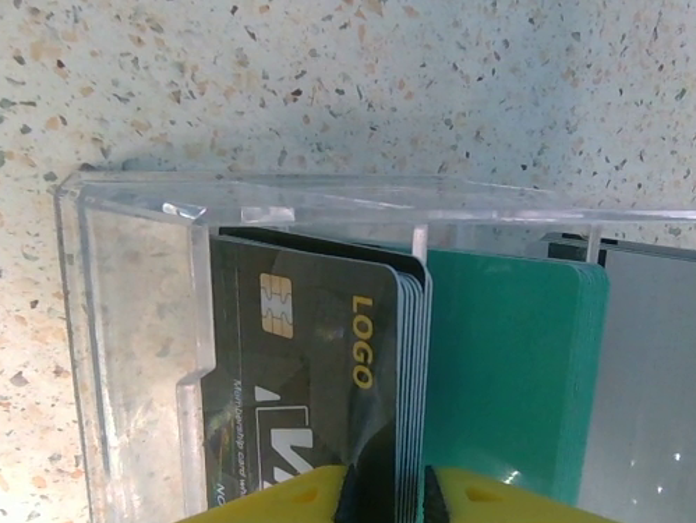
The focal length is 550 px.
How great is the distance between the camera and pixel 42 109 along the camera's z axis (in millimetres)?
106

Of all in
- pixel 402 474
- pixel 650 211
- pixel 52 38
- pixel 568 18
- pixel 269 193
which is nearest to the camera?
pixel 402 474

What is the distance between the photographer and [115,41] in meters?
0.109

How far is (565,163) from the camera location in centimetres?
16.4

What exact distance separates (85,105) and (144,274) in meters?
0.035

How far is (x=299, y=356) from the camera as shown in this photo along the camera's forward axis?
9.3 cm

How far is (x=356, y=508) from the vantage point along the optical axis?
87mm

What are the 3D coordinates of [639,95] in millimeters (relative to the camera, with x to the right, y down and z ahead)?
(94, -53, 172)

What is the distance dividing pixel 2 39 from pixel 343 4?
67mm

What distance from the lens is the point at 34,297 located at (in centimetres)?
11.1

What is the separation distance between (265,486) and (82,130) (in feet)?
0.253

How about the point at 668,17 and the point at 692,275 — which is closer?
the point at 692,275

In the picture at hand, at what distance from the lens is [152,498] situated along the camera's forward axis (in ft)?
0.424

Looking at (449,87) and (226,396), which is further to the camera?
(449,87)

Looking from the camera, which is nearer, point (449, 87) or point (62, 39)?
point (62, 39)

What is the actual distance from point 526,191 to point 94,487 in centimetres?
13.6

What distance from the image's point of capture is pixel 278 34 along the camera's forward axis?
0.121m

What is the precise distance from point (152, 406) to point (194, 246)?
1.52 inches

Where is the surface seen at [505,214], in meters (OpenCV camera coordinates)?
(0.045, -0.013, 0.154)

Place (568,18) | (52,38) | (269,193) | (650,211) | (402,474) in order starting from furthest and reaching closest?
1. (650,211)
2. (568,18)
3. (269,193)
4. (52,38)
5. (402,474)

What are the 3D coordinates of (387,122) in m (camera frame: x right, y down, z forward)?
(0.010, -0.034, 0.136)

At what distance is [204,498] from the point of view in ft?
0.407

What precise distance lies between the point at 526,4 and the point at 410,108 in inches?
1.78
